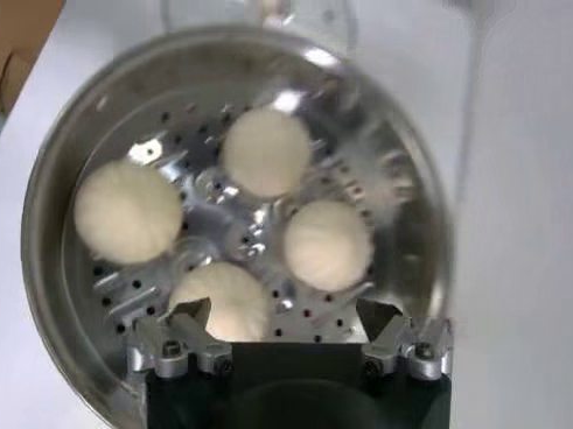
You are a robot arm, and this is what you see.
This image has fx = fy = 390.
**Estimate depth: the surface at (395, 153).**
321 millimetres.

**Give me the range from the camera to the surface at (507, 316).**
475 millimetres.

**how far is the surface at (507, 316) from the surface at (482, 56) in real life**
442 millimetres.

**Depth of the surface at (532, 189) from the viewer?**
494 millimetres.

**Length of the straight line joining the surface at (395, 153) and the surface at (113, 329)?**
255 millimetres.

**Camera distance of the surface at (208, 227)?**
312 millimetres.

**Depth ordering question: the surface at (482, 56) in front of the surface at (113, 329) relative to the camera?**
No.

